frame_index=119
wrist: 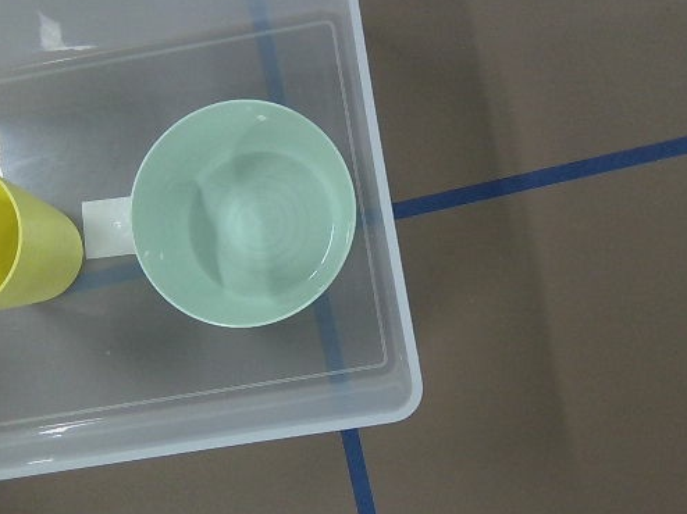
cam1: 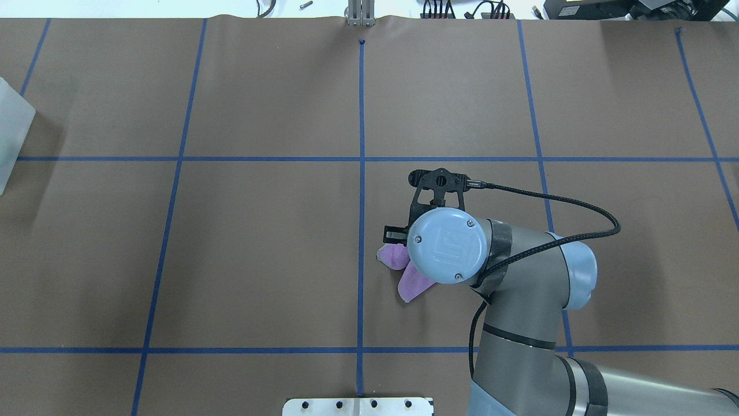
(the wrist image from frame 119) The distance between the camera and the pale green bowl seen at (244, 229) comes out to 384 mm.
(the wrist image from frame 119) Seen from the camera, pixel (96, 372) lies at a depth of 385 mm.
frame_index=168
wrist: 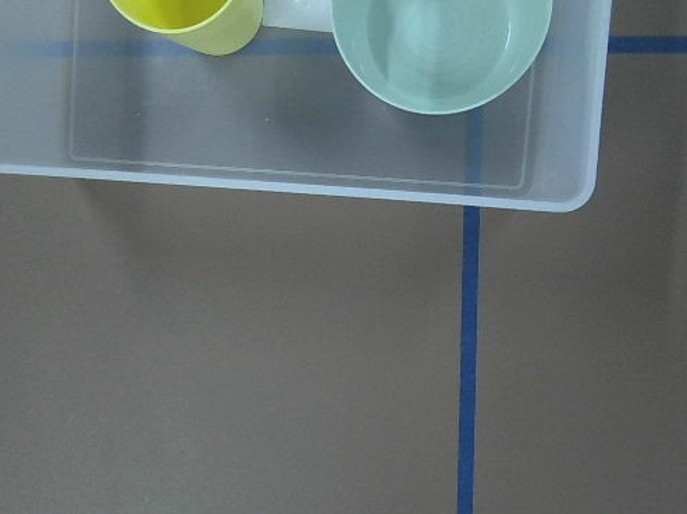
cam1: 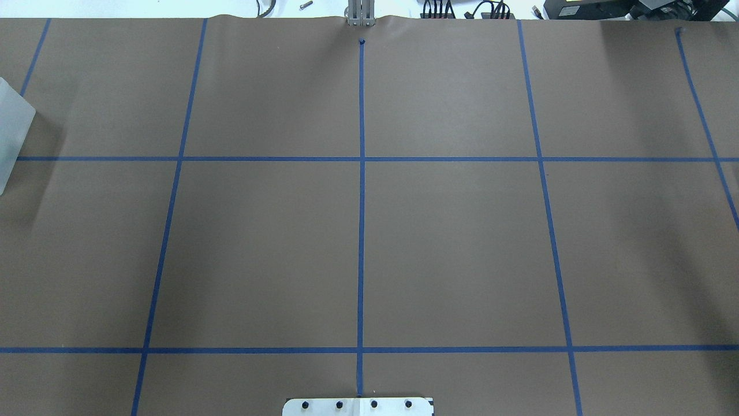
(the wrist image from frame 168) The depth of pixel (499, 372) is 402 mm.
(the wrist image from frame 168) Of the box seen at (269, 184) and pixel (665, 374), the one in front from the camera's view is the box seen at (269, 184).
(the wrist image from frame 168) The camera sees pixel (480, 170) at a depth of 399 mm.
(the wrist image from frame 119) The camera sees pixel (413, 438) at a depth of 366 mm.
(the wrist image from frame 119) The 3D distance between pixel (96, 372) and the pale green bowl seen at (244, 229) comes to 121 mm.
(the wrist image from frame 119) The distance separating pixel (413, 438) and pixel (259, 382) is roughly 95 mm.
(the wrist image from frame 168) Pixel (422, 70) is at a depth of 397 mm.
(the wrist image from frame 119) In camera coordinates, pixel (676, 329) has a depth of 359 mm.
